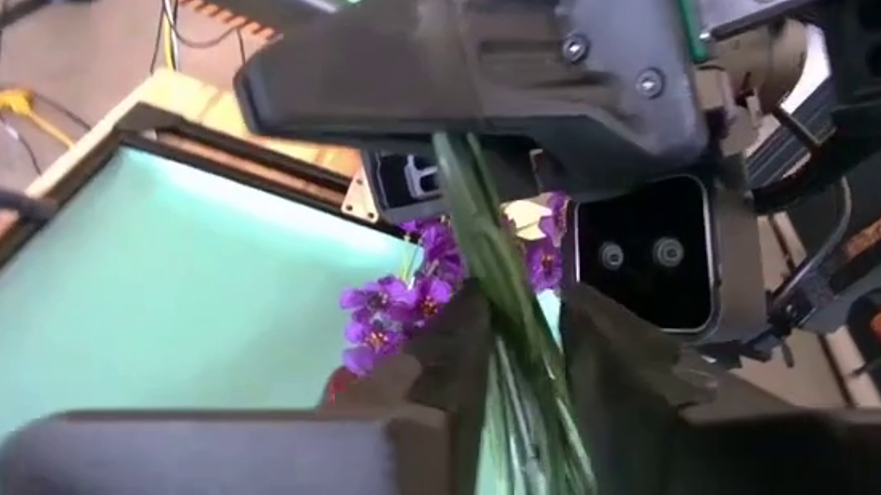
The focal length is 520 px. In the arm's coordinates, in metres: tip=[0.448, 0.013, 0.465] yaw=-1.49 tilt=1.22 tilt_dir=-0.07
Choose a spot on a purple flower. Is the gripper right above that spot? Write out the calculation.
Purple flower: pixel (370, 300)
Going straight down, the gripper lands: below the picture
Error right in the picture ≈ -0.013 m
Error up in the picture ≈ 0.104 m
Picture right, in the arm's axes = (cos(yaw), sin(yaw)) = (cos(-1.49), sin(-1.49)) = (0.081, -0.997)
Picture up, in the arm's axes = (-sin(yaw), cos(yaw)) = (0.997, 0.081)
Move = error right × picture right + error up × picture up = -0.013 × (0.081, -0.997) + 0.104 × (0.997, 0.081) = (0.103, 0.021) m
Goal = tip + move = (0.448, 0.013) + (0.103, 0.021) = (0.551, 0.034) m
Distance to move = √(0.103² + 0.021²) = 0.105 m
Lined up (within 0.02 m)? 0.105 ≥ 0.02, so no
